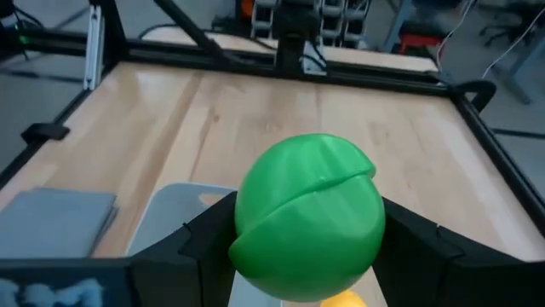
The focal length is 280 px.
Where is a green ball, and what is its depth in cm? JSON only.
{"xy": [309, 208], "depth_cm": 7.2}
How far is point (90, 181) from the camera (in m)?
0.37
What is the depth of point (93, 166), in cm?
38.8
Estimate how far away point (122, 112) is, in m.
0.47
